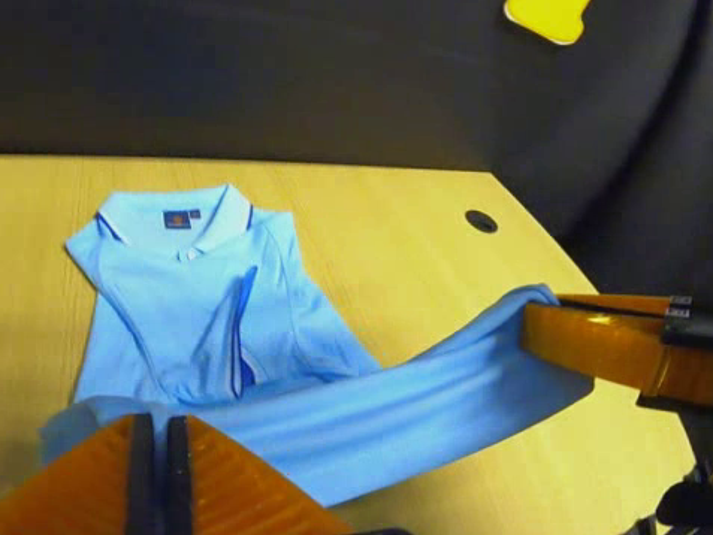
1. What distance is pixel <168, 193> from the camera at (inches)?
I'd estimate 19.1 inches.
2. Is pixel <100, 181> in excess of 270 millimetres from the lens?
Yes
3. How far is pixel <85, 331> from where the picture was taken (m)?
Depth: 0.332 metres.
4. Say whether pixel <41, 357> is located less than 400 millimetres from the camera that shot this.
Yes
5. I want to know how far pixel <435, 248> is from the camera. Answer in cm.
I'd say 58.2 centimetres.
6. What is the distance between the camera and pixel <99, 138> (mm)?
Close to 467 millimetres.
